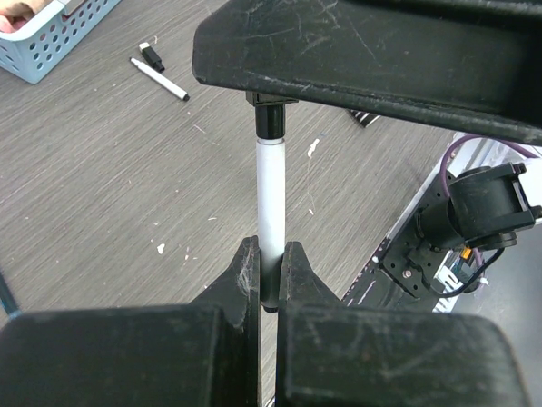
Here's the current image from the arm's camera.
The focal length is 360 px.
The point at (404, 17) is how far from the camera? Answer in a sentence. Answer: The point at (404, 17) sits 7.4 cm from the camera.
The point at (428, 283) is how far from the camera? Answer in a sentence. Answer: The point at (428, 283) sits 45.9 cm from the camera.
The point at (155, 24) is how far from the camera? Answer in a sentence. Answer: The point at (155, 24) sits 46.3 cm from the camera.
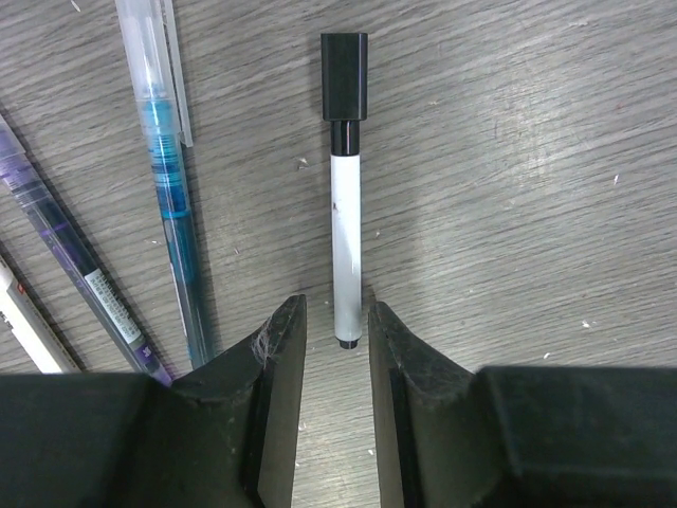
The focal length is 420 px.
The point at (504, 212) is how far from the camera? Answer in a sentence. Answer: The point at (504, 212) sits 14.0 cm from the camera.
The point at (328, 119) is how far from the camera? Answer in a sentence. Answer: The point at (328, 119) sits 12.0 cm from the camera.
The point at (207, 338) is how far from the camera? Answer in a sentence. Answer: The point at (207, 338) sits 15.5 cm from the camera.
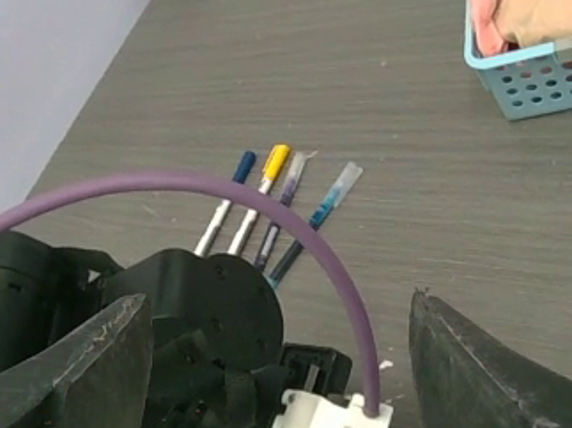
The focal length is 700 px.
The point at (261, 30) is how far from the camera? Answer in a sentence. Answer: The point at (261, 30) sits 84.3 cm from the camera.
The point at (362, 230) is how far from the camera? Answer in a sentence. Answer: The point at (362, 230) sits 59.2 cm from the camera.
The point at (64, 365) is how far from the camera? Answer in a sentence. Answer: The point at (64, 365) sits 10.2 cm from the camera.
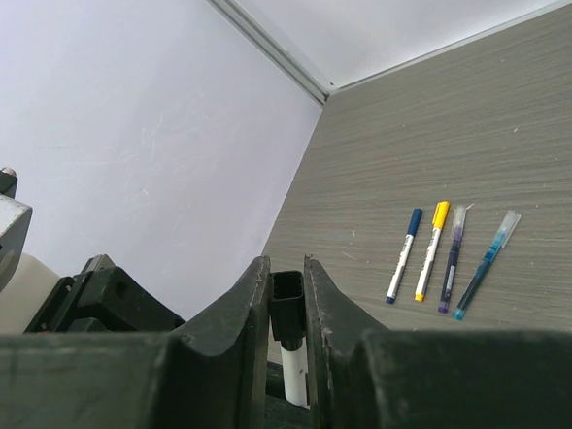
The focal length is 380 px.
The point at (247, 63) is how far from the camera? Answer in a sentence. Answer: The point at (247, 63) sits 87.2 cm from the camera.
The point at (293, 414) is how far from the camera? Answer in a sentence. Answer: The point at (293, 414) sits 16.3 cm from the camera.
The point at (495, 170) is how far from the camera? Answer in a sentence. Answer: The point at (495, 170) sits 47.4 cm from the camera.
